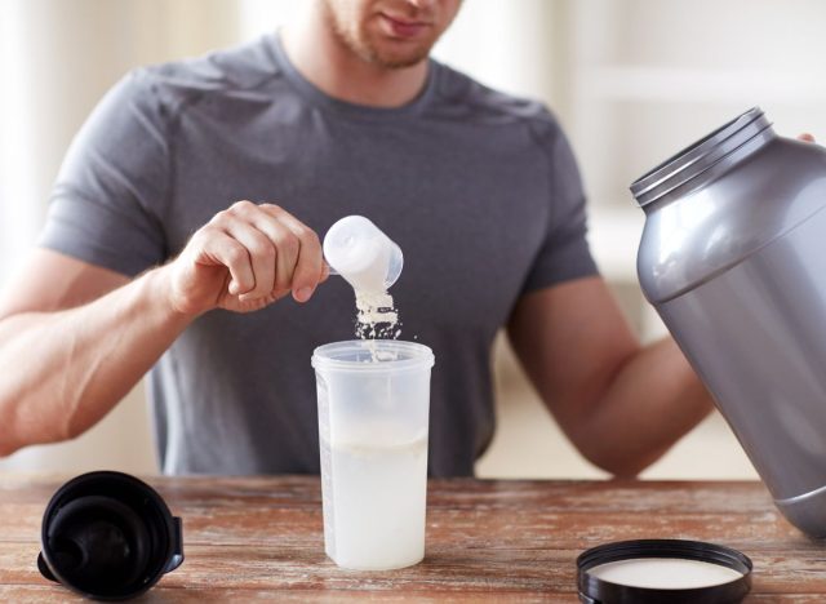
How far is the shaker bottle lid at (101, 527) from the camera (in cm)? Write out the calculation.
Opposite edges: (40, 536), (183, 536)
Actual size ≈ 10.6 cm
Size in the image = 183 − 40 = 143 px
Focal length ≈ 1980 px
Depth = focal length × actual size ÷ size in the image = 1980 × 10.6 ÷ 143 = 146.8 cm
